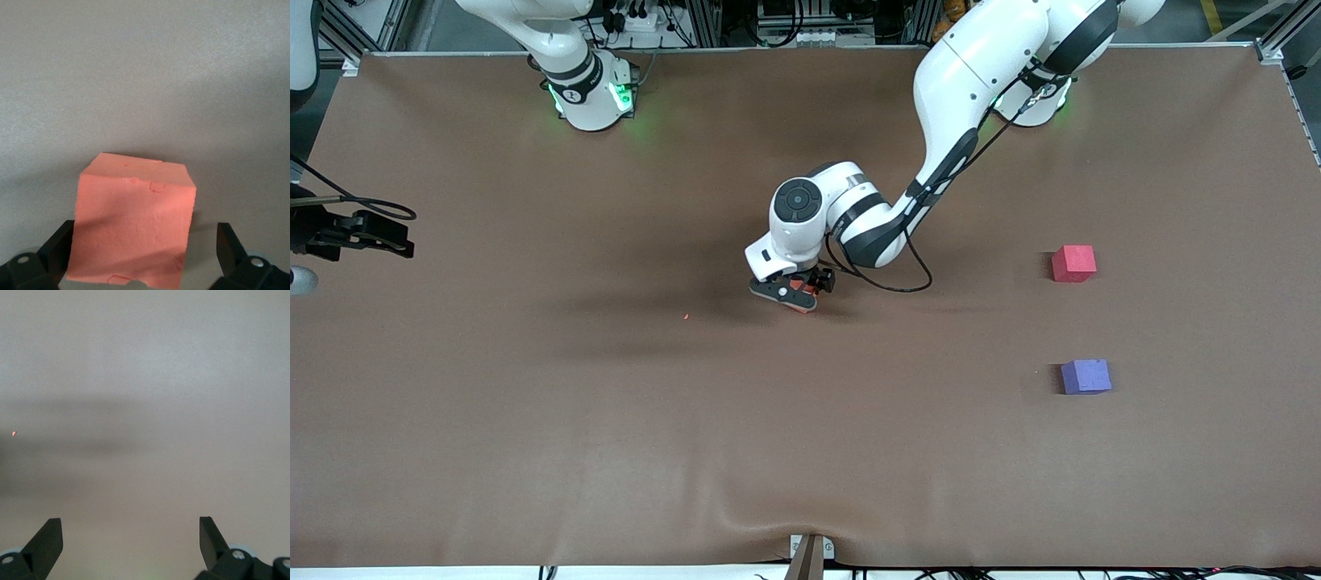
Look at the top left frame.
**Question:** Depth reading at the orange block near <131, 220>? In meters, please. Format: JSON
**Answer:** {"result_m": 0.118}

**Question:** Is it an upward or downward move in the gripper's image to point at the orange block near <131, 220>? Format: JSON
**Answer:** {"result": "up"}

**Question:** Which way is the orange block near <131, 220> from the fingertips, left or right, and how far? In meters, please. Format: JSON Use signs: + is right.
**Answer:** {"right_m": -0.005}

